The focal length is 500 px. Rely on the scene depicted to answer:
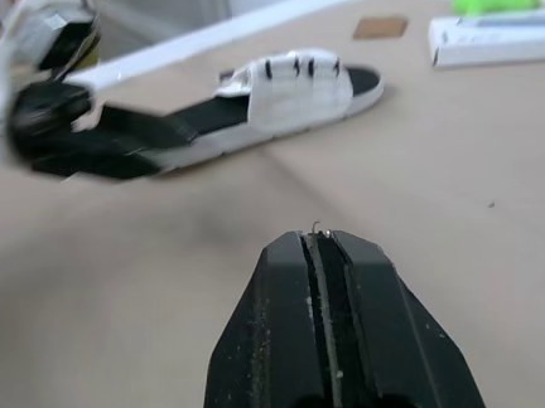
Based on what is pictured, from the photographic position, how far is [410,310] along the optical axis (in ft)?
0.229

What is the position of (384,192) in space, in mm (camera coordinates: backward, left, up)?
(-365, -82, 9)

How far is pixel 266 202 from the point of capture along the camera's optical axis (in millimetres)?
377

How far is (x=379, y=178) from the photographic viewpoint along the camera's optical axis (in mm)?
380

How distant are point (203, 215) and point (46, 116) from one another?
5.13 inches

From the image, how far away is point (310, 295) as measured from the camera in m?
0.067

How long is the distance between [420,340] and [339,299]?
0.012 metres

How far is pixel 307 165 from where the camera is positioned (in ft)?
1.352

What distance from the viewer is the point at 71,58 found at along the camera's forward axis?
0.318 metres

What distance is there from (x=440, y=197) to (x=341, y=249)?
0.294 metres

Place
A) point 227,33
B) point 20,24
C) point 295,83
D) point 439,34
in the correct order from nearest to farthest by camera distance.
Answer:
point 20,24 → point 295,83 → point 439,34 → point 227,33

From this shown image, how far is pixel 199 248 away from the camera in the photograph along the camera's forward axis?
34.3cm

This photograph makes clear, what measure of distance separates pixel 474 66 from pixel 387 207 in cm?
26.4

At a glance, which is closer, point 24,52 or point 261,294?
point 261,294

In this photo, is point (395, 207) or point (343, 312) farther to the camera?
point (395, 207)

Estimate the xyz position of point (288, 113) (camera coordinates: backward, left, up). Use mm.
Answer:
(-437, -14, 79)

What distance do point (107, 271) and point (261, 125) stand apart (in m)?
0.181

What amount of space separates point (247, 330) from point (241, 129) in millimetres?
374

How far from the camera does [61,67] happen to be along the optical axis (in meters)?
0.318

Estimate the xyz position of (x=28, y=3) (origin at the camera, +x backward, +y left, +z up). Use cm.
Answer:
(-29.1, 14.5, 11.9)

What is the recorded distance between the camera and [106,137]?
0.323 m

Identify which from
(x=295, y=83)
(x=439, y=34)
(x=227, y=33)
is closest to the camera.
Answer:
(x=295, y=83)
